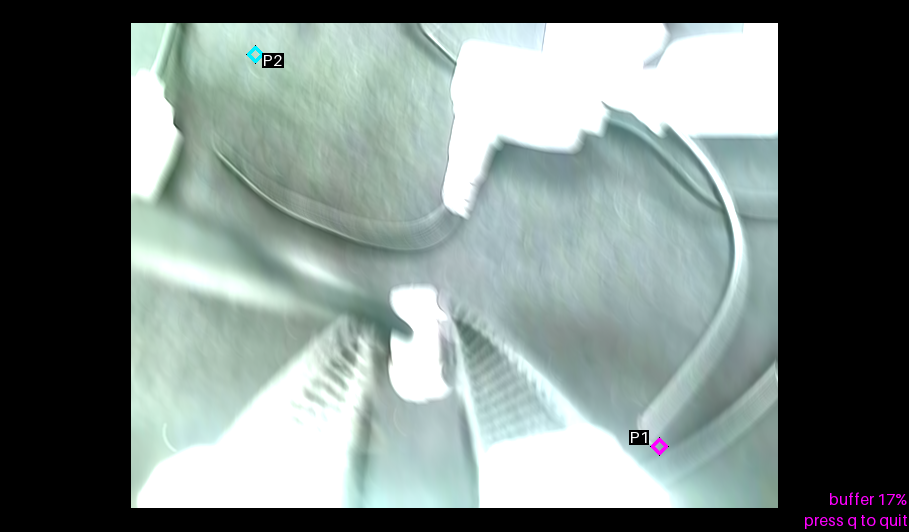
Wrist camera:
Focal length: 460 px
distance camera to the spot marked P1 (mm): 170
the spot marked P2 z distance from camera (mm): 219
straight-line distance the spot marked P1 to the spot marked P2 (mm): 242
